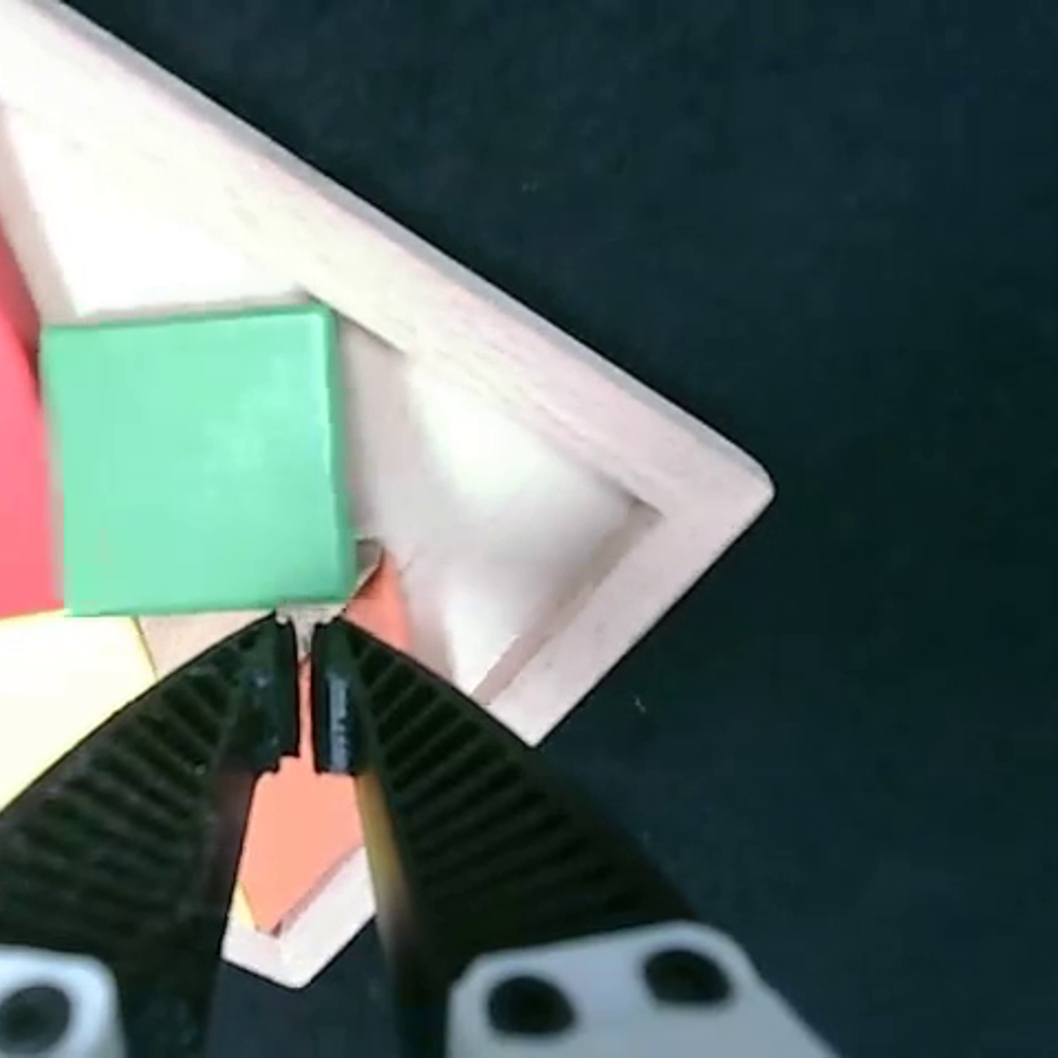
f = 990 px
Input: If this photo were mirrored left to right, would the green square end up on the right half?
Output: yes
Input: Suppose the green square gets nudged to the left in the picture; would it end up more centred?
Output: no
